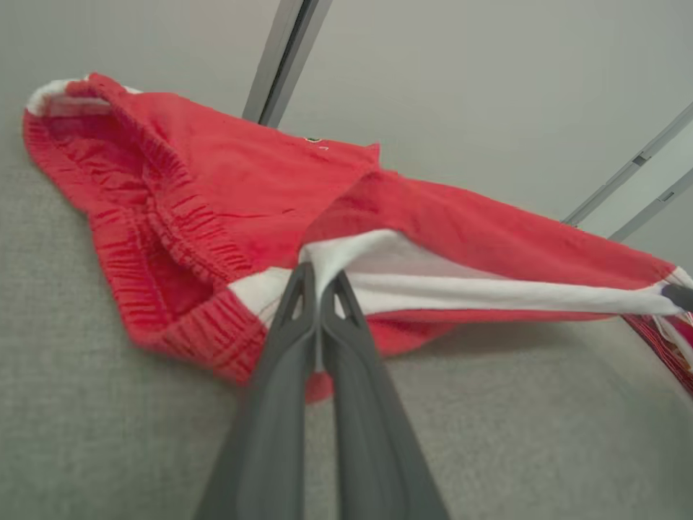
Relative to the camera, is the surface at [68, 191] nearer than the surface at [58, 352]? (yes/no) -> no
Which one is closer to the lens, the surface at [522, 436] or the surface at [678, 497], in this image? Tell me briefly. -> Going with the surface at [522, 436].
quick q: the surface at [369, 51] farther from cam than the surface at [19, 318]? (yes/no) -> yes
